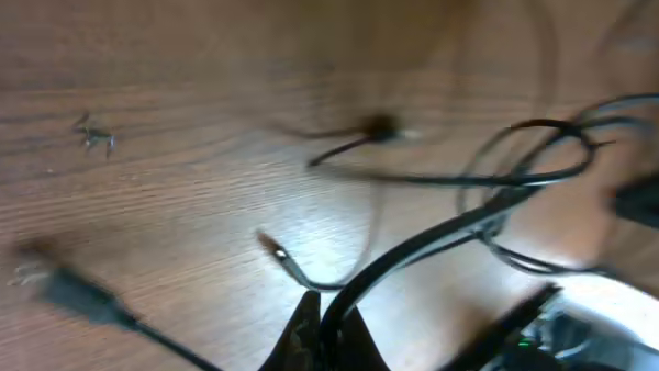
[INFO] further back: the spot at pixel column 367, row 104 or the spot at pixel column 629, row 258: The spot at pixel column 629, row 258
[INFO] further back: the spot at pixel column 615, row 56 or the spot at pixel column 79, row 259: The spot at pixel column 615, row 56
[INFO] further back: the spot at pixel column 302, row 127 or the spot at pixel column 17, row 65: The spot at pixel column 302, row 127
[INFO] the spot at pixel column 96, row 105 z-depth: 13.3 centimetres
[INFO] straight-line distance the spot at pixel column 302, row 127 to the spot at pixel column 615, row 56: 46.6 centimetres
